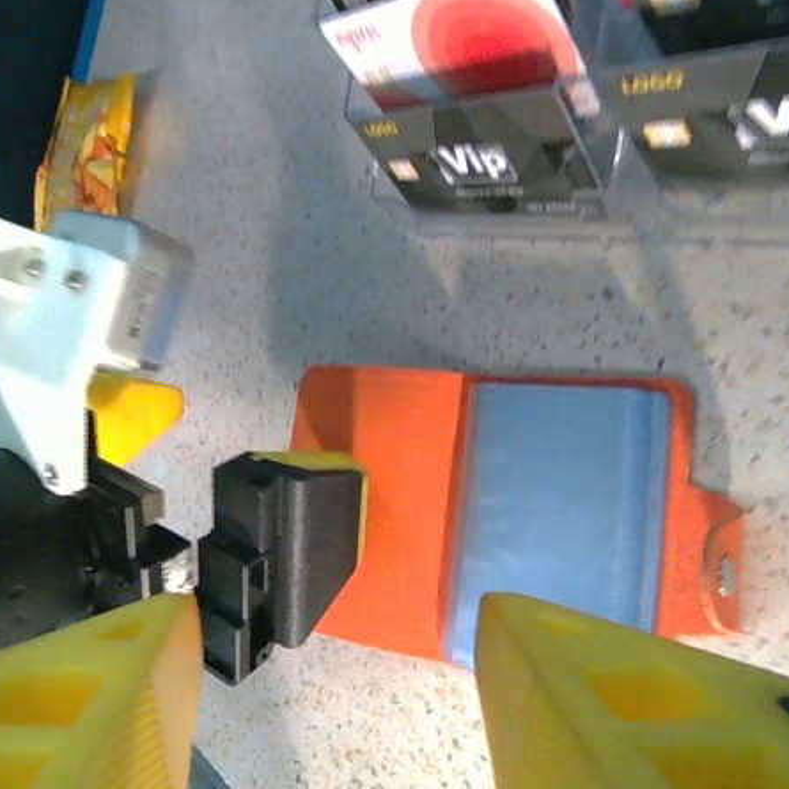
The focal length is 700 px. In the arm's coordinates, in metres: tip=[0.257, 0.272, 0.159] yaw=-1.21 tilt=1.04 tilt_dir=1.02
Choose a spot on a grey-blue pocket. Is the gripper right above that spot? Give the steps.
Grey-blue pocket: pixel (564, 488)
Going straight down, the gripper lands at: (711, 597)
Error right in the image ≈ -0.036 m
Error up in the image ≈ 0.032 m
Image right, in the arm's axes = (cos(yaw), sin(yaw)) = (cos(-1.21), sin(-1.21)) = (0.353, -0.936)
Image up, in the arm's axes = (-sin(yaw), cos(yaw)) = (0.936, 0.353)
Move = error right * image right + error up * image up = -0.036 * (0.353, -0.936) + 0.032 * (0.936, 0.353) = (0.017, 0.045) m
Target = tip + move = (0.257, 0.272) + (0.017, 0.045) = (0.274, 0.317) m
Length of the move = sqrt(0.017^2 + 0.045^2) = 0.048 m
Lined up (within 0.02 m)? 0.048 >= 0.02, so no
